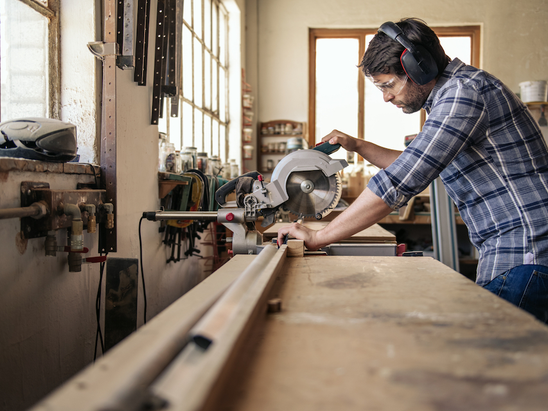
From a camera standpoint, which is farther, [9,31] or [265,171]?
[265,171]

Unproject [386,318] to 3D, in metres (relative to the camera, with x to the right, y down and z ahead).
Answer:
(0.20, 0.21, 0.76)

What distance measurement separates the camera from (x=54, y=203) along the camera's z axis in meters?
1.30

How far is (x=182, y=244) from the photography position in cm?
284

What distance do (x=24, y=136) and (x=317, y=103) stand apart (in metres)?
4.58

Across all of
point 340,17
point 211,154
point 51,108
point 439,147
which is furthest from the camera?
point 340,17

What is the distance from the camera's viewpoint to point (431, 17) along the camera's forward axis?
17.1 feet

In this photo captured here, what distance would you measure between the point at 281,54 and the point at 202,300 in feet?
16.6

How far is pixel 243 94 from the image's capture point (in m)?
4.94

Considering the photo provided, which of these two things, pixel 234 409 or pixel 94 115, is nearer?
pixel 234 409

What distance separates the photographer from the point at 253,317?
2.31 feet

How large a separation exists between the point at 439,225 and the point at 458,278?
1.96 meters

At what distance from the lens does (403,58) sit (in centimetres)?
122

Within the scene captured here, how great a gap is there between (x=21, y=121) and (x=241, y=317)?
1007 millimetres

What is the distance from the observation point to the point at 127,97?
194 cm

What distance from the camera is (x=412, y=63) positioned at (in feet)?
3.98

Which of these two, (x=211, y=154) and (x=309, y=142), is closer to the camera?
(x=211, y=154)

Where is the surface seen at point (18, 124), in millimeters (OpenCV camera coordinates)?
(-735, -234, 1236)

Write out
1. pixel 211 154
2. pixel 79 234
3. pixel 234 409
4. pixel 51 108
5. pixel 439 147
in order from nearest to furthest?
pixel 234 409
pixel 439 147
pixel 79 234
pixel 51 108
pixel 211 154

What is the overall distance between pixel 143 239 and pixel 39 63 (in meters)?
0.94

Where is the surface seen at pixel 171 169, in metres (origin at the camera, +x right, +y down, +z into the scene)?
(-0.62, -0.22, 2.58)

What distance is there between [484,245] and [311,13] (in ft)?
15.9

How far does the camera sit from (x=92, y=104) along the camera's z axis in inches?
68.9
